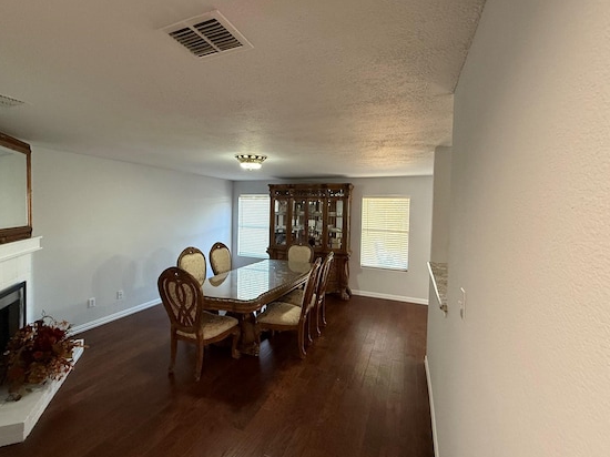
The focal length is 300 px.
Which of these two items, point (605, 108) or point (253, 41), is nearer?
point (605, 108)

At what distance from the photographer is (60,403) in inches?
90.6

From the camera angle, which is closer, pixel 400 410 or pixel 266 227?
pixel 400 410

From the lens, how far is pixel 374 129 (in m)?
2.27

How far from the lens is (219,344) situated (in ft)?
11.3

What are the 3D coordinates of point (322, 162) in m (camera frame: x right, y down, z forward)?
(0.22, -0.86, 3.87)

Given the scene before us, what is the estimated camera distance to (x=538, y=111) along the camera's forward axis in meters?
0.58

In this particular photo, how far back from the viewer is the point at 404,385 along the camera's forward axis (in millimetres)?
2783

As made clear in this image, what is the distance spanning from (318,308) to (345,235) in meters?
1.72

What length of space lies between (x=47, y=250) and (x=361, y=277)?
181 inches

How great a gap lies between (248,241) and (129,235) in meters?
2.58

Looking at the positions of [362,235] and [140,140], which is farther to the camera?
[362,235]

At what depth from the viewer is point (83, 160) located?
11.5 ft

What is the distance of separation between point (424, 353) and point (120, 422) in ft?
9.56

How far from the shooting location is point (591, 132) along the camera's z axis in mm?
414

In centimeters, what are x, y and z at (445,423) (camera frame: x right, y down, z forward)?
(71, 98, 160)

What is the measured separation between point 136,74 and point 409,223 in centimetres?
469

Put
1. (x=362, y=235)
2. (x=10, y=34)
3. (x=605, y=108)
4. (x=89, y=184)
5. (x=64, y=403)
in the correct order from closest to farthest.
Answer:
(x=605, y=108), (x=10, y=34), (x=64, y=403), (x=89, y=184), (x=362, y=235)

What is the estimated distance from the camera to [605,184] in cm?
39

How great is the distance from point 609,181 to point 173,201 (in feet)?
17.3

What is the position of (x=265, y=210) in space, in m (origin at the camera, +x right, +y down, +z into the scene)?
(-0.84, -0.40, 6.27)

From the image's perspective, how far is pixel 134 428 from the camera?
2091 mm

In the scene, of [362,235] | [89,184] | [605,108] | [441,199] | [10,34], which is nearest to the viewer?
[605,108]
